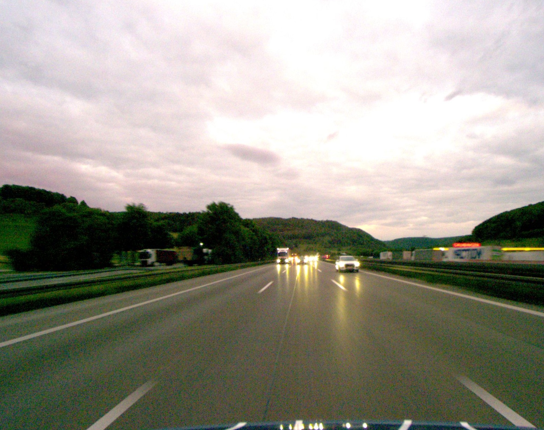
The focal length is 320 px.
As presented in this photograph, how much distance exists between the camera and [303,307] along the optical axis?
33.1ft

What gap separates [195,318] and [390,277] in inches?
632

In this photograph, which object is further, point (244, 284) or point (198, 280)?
point (198, 280)

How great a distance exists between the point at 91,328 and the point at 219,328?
135 inches

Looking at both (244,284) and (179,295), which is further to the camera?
(244,284)

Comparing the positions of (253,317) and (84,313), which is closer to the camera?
(253,317)

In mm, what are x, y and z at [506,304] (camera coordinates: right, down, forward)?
(7282, 2727, 9091)

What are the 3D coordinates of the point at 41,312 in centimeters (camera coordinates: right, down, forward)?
(-780, 338, 1137)

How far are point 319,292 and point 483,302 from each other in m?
6.57

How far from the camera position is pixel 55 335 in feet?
25.1

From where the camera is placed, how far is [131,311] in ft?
35.6

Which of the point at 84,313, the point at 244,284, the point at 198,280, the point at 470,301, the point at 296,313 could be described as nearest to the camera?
the point at 296,313

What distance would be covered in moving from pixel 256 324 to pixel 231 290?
872 cm

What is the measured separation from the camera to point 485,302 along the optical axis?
31.2 feet

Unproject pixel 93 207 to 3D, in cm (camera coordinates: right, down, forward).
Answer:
(-3674, -96, 7137)

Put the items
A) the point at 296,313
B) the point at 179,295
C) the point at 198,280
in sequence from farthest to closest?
the point at 198,280
the point at 179,295
the point at 296,313

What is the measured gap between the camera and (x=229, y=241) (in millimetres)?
65060

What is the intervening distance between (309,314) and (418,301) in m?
4.15

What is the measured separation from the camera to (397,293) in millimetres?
12736

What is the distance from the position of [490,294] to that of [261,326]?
986cm

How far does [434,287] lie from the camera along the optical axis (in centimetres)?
1452

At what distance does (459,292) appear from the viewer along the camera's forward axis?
1229cm

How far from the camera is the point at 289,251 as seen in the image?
76749 millimetres
